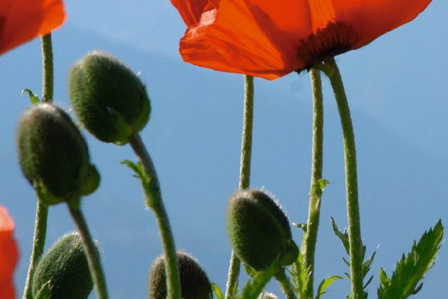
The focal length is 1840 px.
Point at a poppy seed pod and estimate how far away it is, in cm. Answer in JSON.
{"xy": [54, 155], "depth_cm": 71.6}
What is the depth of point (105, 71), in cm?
75.7
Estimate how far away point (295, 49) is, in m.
0.85
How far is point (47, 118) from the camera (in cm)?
71.5
